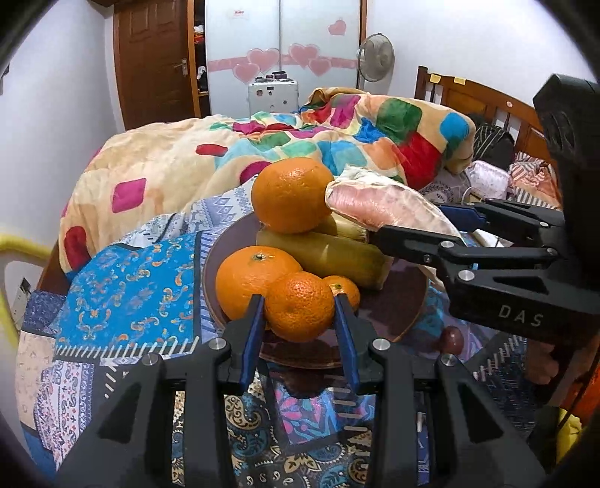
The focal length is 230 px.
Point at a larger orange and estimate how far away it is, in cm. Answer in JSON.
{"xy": [251, 277], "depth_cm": 13.7}
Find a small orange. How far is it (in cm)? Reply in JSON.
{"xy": [300, 306], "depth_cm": 10.1}
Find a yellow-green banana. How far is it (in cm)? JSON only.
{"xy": [326, 255], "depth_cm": 17.3}
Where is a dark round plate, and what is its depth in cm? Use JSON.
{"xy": [389, 315], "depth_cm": 15.7}
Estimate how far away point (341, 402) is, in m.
0.121
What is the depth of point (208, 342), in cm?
7.5
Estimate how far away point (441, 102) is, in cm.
109.4
